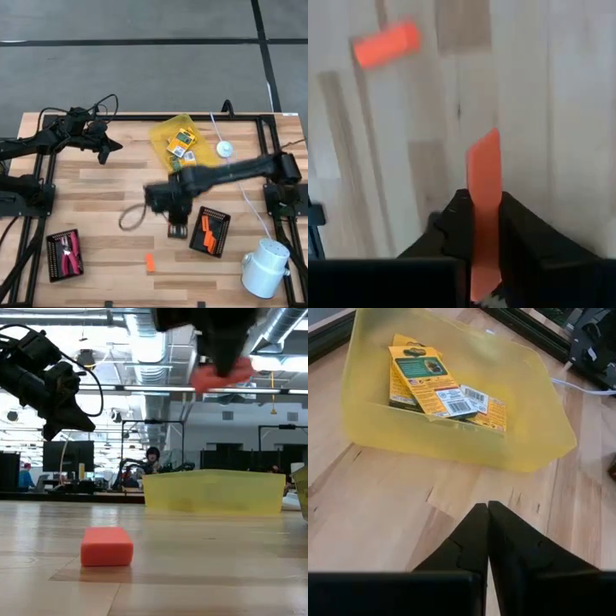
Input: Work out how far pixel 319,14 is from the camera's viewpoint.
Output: Close to 0.257 metres.
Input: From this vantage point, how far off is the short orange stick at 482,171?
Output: Around 0.095 metres.
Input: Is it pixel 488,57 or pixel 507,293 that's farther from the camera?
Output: pixel 488,57
